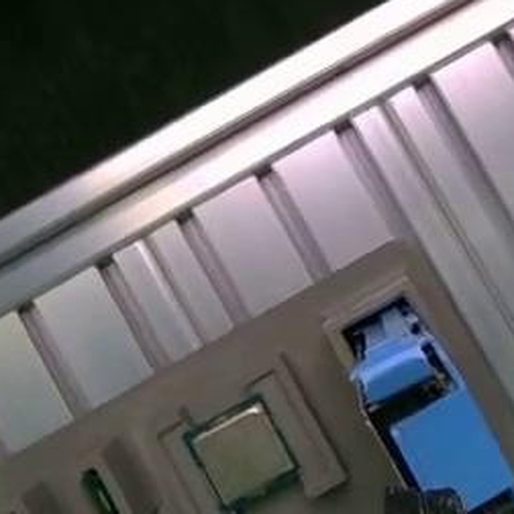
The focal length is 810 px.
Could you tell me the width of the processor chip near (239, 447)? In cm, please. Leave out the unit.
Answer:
3.4
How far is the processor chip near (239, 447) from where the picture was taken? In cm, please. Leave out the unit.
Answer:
32.6
